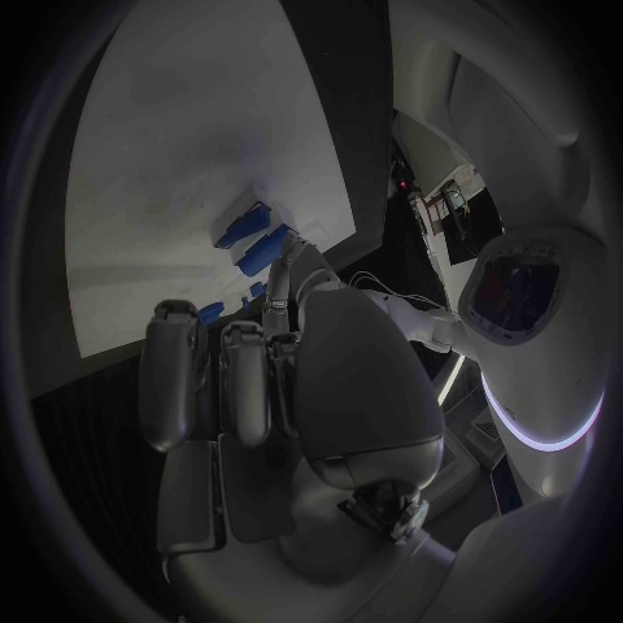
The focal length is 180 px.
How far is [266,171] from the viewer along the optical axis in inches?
4.67

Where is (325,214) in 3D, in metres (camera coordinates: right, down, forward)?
(0.026, -0.112, 0.240)

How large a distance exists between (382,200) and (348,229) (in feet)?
0.281

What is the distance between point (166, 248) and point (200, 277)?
8.5 cm

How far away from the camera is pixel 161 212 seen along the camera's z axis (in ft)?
0.296

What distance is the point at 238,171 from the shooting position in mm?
104

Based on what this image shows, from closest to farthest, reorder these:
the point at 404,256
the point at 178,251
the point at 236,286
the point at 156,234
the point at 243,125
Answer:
the point at 243,125 < the point at 156,234 < the point at 178,251 < the point at 236,286 < the point at 404,256

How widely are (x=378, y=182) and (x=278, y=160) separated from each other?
17.6 cm

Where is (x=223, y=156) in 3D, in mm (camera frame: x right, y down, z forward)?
(-53, -79, 87)

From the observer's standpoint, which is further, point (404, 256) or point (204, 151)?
point (404, 256)

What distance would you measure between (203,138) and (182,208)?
0.049 m

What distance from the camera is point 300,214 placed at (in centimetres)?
20.4

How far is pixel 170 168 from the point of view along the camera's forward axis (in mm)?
69

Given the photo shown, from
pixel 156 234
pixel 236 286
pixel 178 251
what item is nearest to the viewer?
pixel 156 234

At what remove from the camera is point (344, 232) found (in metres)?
0.356

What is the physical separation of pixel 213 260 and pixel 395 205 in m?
1.653

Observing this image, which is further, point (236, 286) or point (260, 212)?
point (236, 286)

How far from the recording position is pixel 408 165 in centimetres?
102.8

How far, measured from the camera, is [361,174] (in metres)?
0.185

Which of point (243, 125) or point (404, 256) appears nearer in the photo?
point (243, 125)

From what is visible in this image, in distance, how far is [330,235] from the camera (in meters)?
0.328

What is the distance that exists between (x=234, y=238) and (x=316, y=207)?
0.116 meters

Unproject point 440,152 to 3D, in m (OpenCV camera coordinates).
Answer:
(0.858, -0.816, 0.748)
